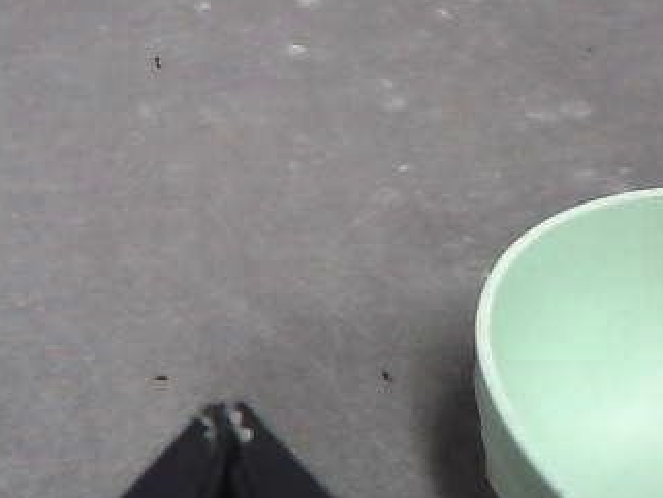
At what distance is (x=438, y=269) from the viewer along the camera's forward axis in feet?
1.180

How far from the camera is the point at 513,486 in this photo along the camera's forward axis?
209 mm

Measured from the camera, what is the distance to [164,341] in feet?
1.038

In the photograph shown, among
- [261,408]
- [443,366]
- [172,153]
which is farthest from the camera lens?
[172,153]

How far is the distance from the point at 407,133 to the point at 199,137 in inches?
3.86

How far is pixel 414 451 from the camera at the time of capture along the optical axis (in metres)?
0.285

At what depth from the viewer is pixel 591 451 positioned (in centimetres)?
26.7

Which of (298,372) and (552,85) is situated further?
(552,85)

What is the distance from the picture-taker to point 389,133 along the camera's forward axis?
447mm

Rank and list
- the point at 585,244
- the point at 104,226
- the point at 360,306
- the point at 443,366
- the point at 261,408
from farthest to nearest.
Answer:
1. the point at 104,226
2. the point at 360,306
3. the point at 443,366
4. the point at 261,408
5. the point at 585,244

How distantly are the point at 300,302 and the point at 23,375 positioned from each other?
0.101 metres

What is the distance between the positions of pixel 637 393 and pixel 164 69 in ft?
1.021

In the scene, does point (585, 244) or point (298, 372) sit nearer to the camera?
point (585, 244)

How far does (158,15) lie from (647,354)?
0.378 metres

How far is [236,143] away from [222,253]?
8.8cm

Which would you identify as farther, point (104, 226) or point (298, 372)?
point (104, 226)

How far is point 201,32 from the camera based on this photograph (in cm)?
53.7

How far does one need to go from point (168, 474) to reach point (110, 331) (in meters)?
0.223

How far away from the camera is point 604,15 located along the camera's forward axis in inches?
22.69

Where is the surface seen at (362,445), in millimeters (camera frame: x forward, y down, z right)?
(285, 59, 9)

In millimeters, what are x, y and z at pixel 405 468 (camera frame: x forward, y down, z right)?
(279, 64, 21)

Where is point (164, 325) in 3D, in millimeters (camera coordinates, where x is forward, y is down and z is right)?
(324, 27, -58)

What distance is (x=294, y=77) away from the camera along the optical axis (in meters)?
0.495
